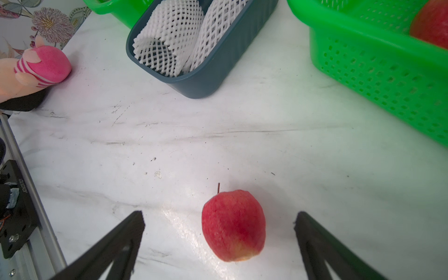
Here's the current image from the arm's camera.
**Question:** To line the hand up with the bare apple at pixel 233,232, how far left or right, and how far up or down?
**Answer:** You'd go 1.1 cm to the right and 3.4 cm down.

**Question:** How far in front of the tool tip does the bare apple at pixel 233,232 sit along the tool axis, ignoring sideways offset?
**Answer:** That'd be 1.7 cm.

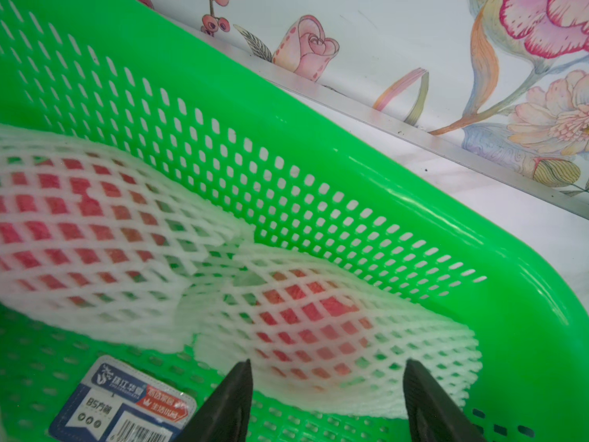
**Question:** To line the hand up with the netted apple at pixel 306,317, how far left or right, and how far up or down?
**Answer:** You'd go 1.0 cm to the left and 0.5 cm up.

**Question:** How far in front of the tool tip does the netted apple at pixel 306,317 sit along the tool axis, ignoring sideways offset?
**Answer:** That'd be 2.2 cm.

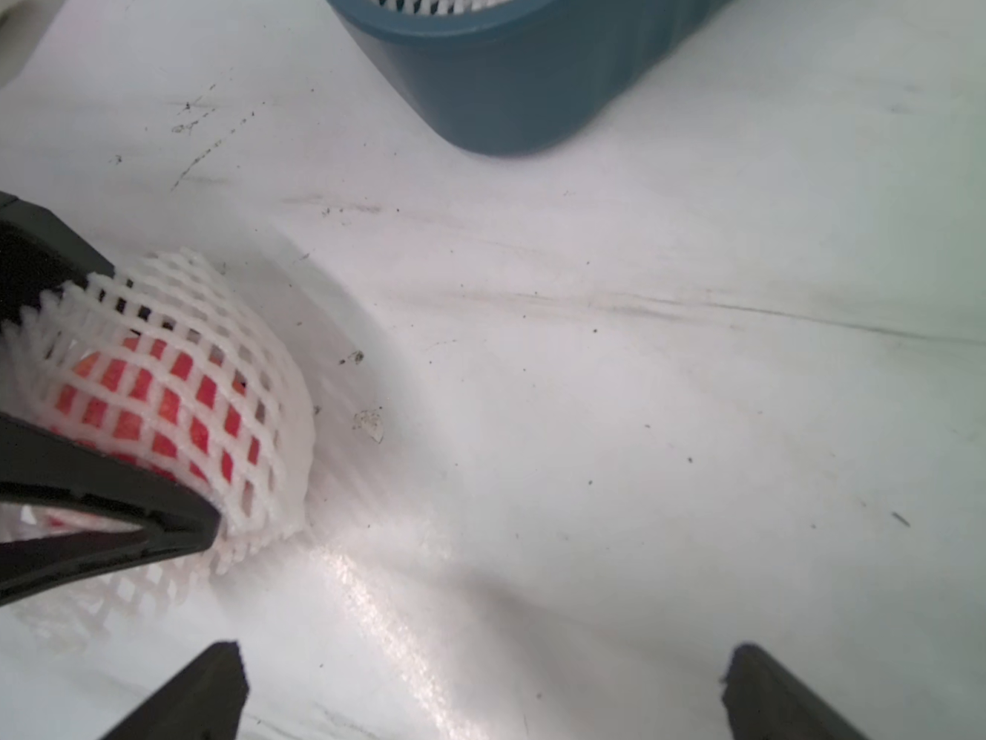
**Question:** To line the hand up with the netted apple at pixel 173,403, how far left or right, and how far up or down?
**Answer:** You'd go 8.0 cm to the left and 3.0 cm up.

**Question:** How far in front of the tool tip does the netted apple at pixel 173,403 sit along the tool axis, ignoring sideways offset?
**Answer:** That'd be 5.0 cm.

